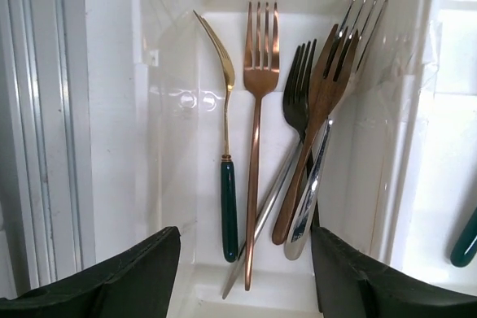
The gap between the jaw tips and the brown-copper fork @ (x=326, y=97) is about 118 mm.
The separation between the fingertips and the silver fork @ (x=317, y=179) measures 107 mm.
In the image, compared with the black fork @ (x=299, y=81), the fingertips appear lower.
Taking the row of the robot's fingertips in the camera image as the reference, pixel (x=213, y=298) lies below it.
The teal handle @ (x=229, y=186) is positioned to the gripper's left.
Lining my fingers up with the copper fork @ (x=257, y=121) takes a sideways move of 8 mm right.
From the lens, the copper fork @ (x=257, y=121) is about 240 mm away.
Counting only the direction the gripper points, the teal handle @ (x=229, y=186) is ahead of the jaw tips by 84 mm.
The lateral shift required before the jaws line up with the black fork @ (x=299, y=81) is 37 mm right.
